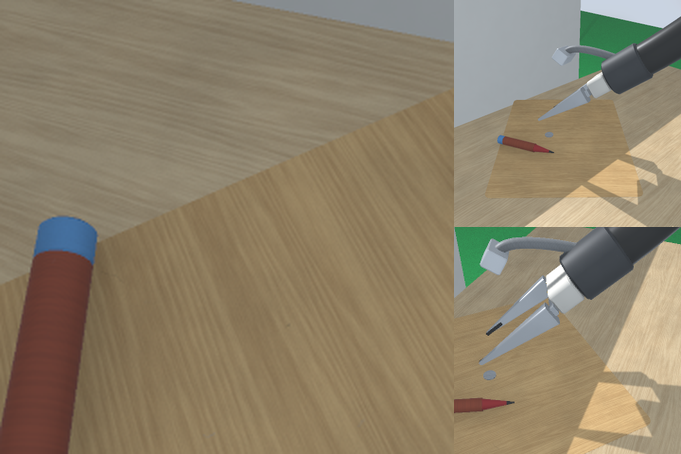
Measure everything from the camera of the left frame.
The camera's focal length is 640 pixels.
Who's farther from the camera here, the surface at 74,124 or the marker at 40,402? surface at 74,124
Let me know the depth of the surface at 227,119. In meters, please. 0.235
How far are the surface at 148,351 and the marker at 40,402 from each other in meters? 0.035
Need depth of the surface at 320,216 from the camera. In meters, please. 0.204
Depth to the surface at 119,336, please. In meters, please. 0.197
